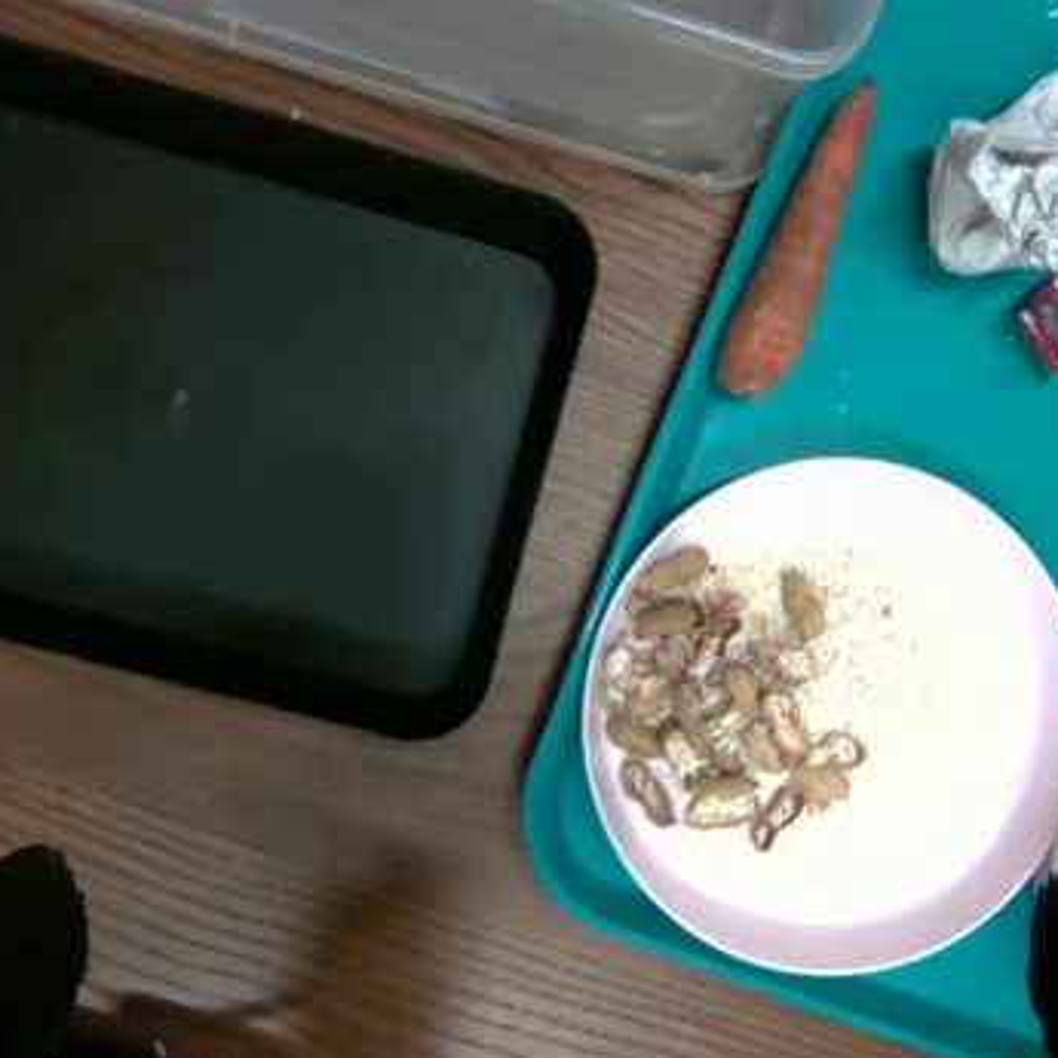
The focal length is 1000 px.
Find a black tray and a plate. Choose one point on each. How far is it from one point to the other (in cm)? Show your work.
Black tray: at (124, 360), depth: about 35.0 cm
Plate: at (887, 872), depth: about 37.4 cm
Gap across the image: about 33.5 cm
Depth gap = 37.4 - 35.0 = 2.4 cm
Straight-line distance = sqrt(gap across the image^2 + depth gap^2) = sqrt(33.5^2 + 2.4^2) = 33.6 cm
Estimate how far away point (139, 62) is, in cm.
34.8
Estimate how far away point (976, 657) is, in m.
0.375
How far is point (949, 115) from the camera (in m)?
0.378
